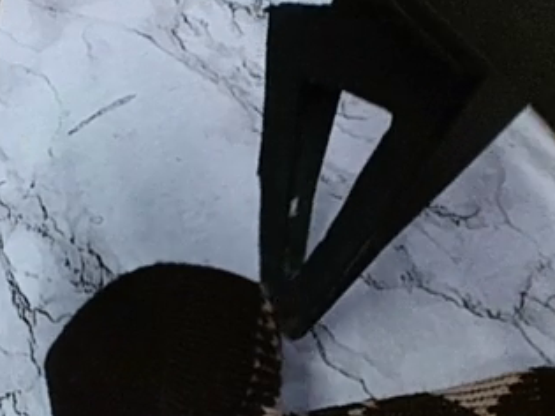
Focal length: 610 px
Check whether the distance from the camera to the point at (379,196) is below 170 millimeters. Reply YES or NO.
YES
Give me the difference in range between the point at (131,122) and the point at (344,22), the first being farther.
69 millimeters
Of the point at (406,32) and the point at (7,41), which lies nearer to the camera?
The point at (406,32)
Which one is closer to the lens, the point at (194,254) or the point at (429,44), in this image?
The point at (429,44)
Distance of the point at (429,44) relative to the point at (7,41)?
188 millimeters
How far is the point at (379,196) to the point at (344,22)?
39 millimeters
